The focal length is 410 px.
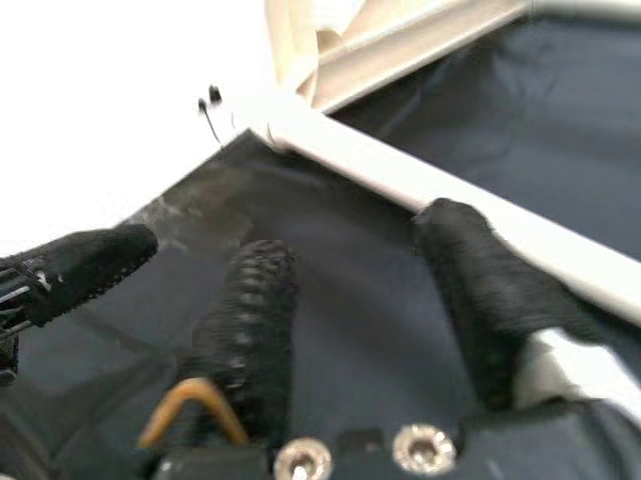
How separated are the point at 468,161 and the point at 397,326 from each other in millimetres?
165

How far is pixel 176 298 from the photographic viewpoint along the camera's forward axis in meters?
0.245

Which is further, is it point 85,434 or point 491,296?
point 85,434

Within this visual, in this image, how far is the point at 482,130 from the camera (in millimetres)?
345

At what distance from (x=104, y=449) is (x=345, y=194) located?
0.209 m

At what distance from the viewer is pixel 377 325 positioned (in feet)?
0.692

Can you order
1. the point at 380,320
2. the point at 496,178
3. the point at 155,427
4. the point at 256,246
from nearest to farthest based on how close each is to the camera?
the point at 155,427 → the point at 256,246 → the point at 380,320 → the point at 496,178

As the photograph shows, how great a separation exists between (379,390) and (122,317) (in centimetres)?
15.6

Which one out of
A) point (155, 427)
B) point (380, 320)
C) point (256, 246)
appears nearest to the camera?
point (155, 427)

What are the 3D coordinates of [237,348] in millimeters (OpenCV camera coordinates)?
(-13, 19, 65)

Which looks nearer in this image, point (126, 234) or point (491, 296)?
point (491, 296)

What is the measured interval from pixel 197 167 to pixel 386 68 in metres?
0.220

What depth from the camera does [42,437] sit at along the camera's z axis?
0.188 meters

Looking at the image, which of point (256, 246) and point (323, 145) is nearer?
point (256, 246)

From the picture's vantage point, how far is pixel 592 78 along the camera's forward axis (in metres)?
0.389

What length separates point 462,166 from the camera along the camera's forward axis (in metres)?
0.309

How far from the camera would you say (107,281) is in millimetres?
170

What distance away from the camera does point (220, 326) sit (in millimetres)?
68

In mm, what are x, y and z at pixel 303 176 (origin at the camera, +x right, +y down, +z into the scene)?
(-14, -47, 326)

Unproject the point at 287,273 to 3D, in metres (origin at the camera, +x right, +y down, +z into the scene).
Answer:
(-0.007, 0.009, 0.091)

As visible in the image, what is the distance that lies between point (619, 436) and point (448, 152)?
0.294 metres

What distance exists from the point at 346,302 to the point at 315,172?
13.6cm

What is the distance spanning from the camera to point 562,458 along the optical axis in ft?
0.165
